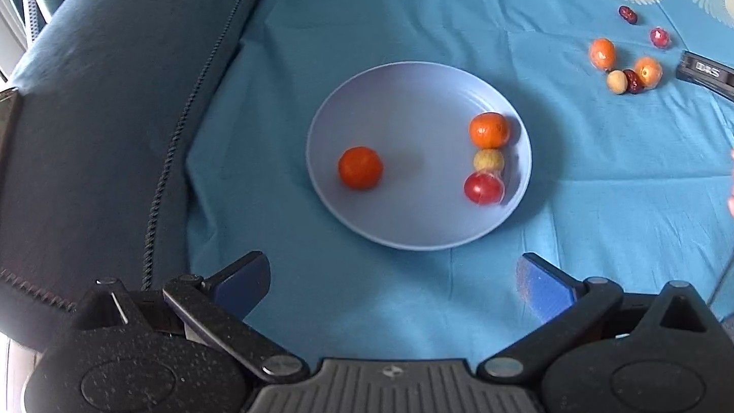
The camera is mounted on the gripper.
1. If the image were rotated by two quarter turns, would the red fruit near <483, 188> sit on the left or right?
left
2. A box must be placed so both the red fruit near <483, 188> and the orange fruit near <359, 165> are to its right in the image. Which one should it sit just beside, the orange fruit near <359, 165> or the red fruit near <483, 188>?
the orange fruit
